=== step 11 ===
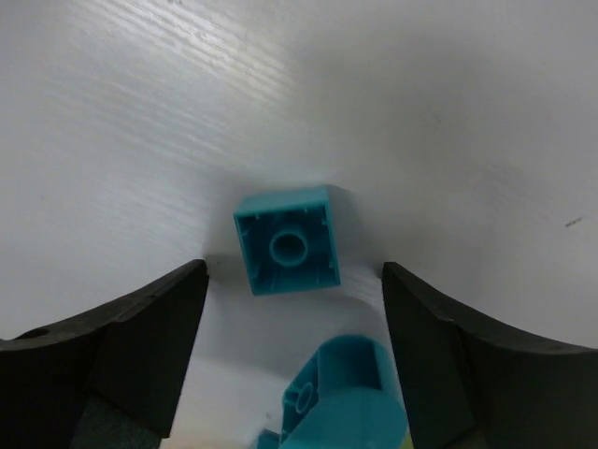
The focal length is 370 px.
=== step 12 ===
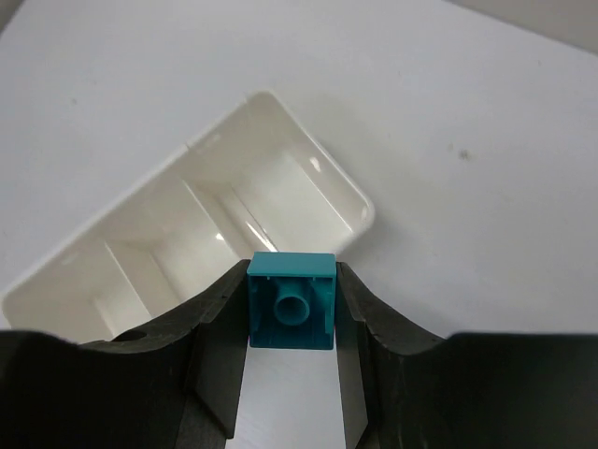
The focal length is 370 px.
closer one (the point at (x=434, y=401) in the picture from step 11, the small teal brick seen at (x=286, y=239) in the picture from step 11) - the point at (x=434, y=401) in the picture from step 11
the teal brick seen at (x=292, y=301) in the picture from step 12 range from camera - 5 inches
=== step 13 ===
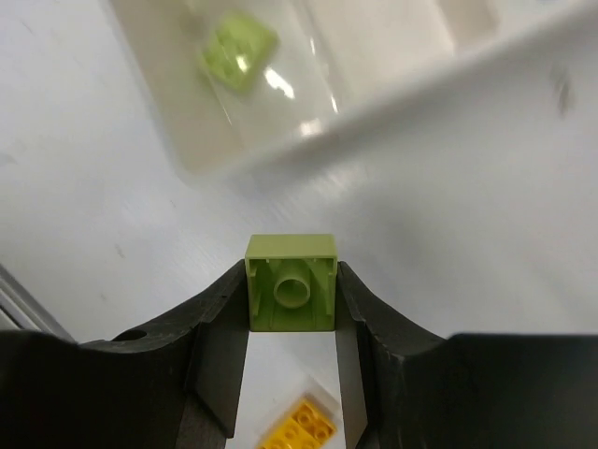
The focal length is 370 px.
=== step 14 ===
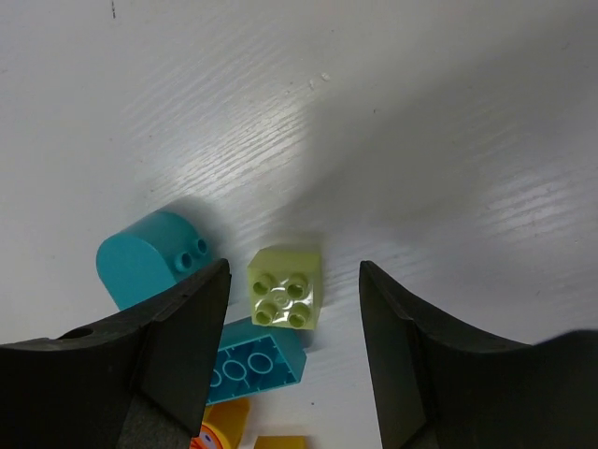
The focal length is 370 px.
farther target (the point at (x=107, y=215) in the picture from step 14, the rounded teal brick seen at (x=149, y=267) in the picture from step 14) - the point at (x=107, y=215) in the picture from step 14
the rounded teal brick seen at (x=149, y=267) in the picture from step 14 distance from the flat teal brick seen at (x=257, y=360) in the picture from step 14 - 3 inches
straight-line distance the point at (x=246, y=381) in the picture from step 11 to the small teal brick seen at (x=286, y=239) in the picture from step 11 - 3 inches
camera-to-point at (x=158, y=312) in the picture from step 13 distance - 11 inches
